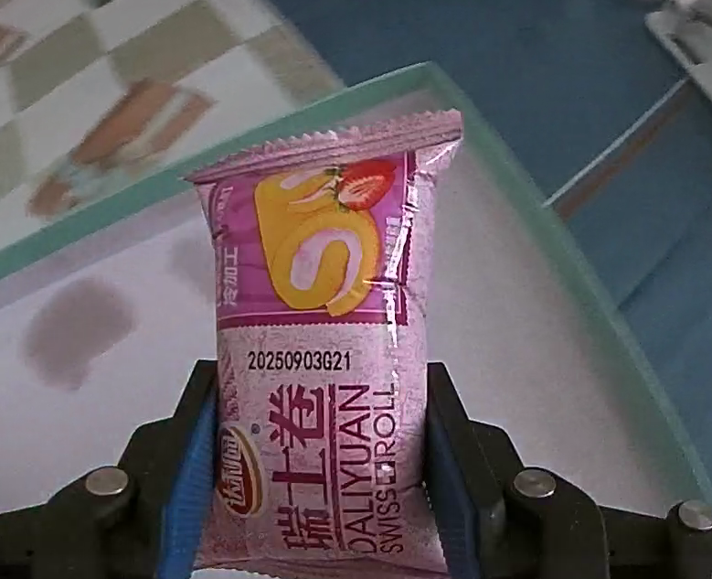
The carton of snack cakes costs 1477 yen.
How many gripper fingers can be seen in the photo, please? Two gripper fingers can be seen.
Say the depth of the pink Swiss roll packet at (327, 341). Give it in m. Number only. 0.099
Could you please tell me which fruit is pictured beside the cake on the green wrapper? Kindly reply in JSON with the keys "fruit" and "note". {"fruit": "strawberry", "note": "The wrapper is pink, not green."}
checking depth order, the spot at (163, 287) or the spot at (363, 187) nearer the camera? spot at (363, 187)
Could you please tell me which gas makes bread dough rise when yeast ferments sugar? Carbon dioxide makes the dough rise.
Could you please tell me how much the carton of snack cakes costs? The carton of snack cakes costs 1477 yen.
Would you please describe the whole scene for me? A gripper is holding a pink Daliyuan Swiss roll packet upright in front of a pale surface with a green edge. Behind it, there is a checked pattern at the upper left and a blue surface at the upper right.
